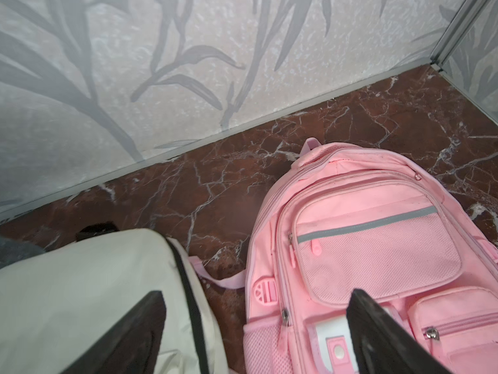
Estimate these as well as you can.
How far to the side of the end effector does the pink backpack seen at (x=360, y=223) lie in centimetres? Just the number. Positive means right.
+16.1
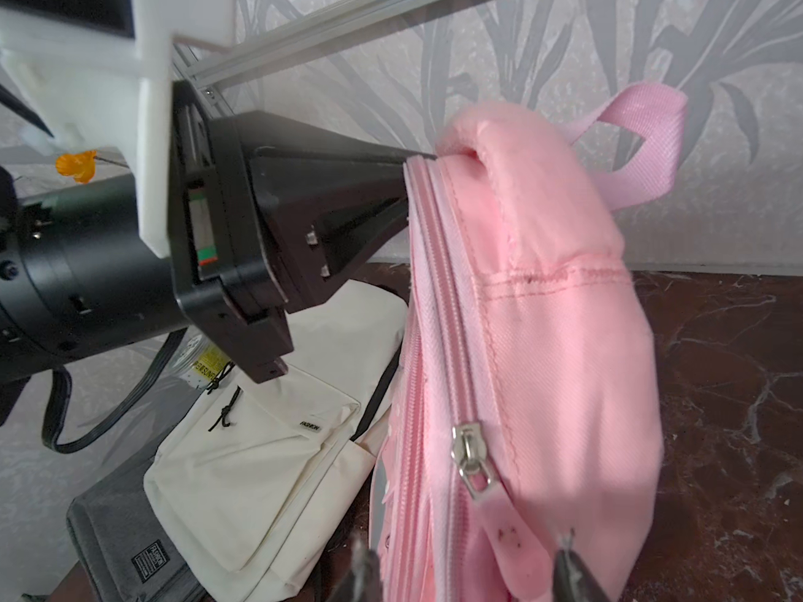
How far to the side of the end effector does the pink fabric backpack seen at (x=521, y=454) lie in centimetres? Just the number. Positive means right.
+1.6
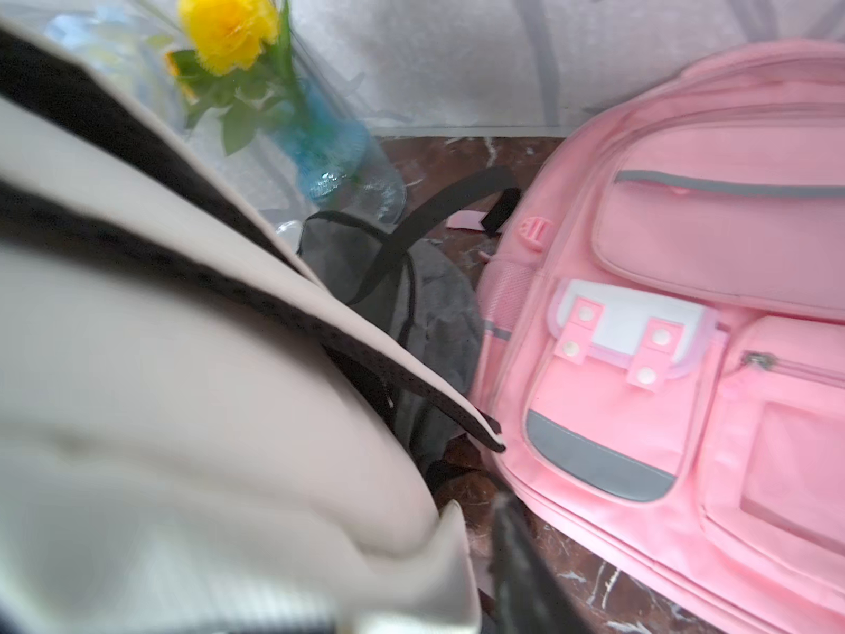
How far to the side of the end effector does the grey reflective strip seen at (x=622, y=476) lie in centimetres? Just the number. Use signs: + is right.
+15.4
